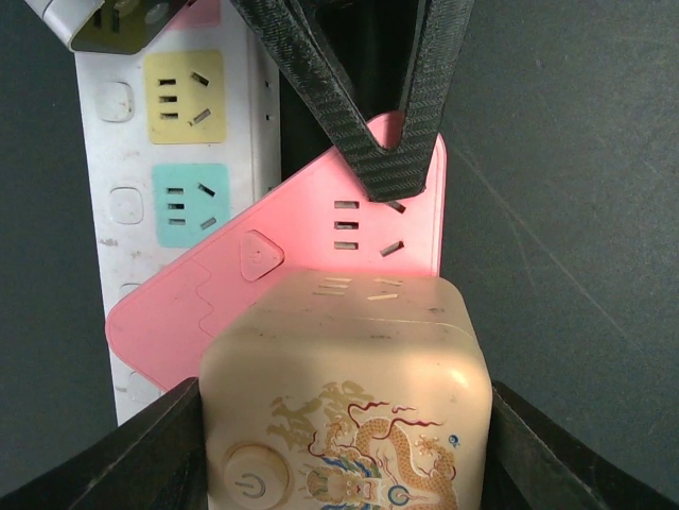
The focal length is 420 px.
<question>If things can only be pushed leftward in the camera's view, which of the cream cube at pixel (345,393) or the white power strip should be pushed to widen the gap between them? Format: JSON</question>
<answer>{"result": "the white power strip"}</answer>
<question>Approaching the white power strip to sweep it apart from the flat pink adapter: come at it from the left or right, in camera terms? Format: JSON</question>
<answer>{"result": "right"}</answer>
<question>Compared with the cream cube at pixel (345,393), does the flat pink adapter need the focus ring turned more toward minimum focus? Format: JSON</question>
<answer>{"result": "no"}</answer>
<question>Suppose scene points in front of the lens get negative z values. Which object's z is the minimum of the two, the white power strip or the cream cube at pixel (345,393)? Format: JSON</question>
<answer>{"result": "the white power strip"}</answer>
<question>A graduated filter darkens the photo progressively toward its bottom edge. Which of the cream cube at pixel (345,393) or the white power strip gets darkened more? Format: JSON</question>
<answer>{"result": "the cream cube"}</answer>
